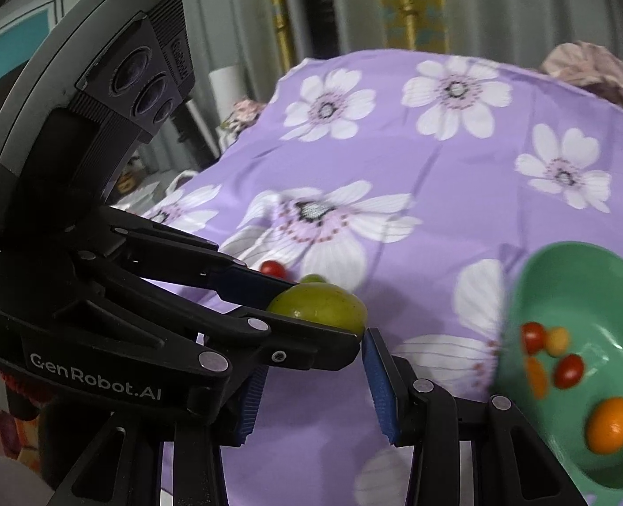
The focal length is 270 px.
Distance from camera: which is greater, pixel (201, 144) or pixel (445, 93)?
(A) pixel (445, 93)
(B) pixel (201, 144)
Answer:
B
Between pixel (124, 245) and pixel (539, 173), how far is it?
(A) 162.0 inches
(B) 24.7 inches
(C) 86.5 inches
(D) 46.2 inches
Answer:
B
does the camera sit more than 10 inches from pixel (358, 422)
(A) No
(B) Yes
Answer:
A
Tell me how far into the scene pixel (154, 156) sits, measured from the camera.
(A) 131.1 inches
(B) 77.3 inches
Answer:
B
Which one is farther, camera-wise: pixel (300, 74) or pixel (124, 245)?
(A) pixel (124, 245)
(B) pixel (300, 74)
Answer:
B
